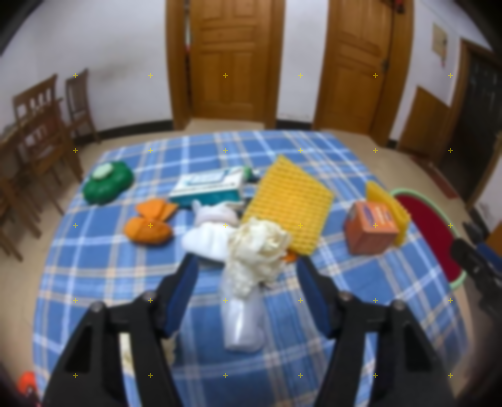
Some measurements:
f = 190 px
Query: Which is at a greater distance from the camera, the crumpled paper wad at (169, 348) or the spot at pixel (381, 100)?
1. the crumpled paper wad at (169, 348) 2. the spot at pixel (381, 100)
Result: 2. the spot at pixel (381, 100)
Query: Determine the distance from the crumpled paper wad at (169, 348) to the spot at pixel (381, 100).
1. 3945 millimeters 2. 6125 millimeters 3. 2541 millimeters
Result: 3. 2541 millimeters
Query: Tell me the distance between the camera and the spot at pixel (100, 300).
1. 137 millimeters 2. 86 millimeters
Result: 1. 137 millimeters
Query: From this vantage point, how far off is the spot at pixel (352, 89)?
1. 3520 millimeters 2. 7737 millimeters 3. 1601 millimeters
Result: 3. 1601 millimeters
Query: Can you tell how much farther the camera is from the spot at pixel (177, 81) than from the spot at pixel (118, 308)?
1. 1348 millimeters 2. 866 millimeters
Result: 1. 1348 millimeters
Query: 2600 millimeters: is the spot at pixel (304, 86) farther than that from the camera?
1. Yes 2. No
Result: 2. No
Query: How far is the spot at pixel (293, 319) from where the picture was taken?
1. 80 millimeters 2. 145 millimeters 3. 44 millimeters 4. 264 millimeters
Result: 2. 145 millimeters
